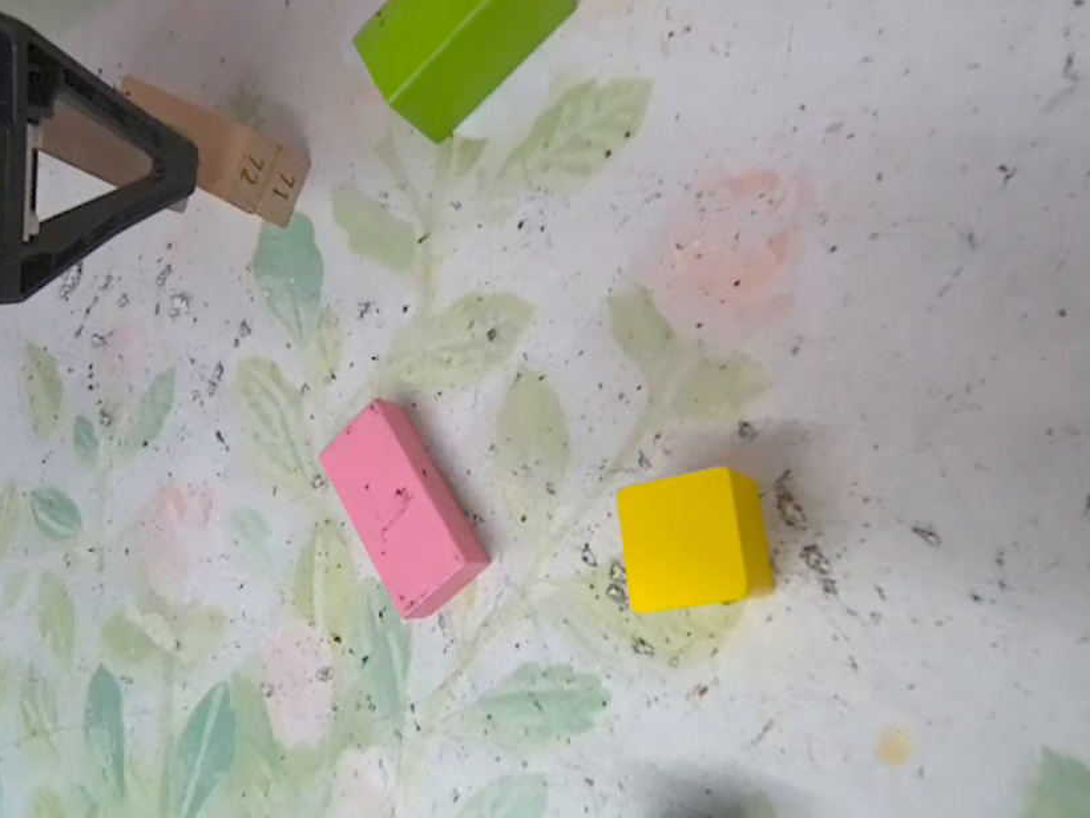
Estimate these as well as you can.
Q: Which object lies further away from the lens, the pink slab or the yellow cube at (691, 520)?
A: Probably the pink slab.
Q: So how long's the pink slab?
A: It measures roughly 62mm.
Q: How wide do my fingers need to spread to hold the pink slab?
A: I'd estimate 33mm.
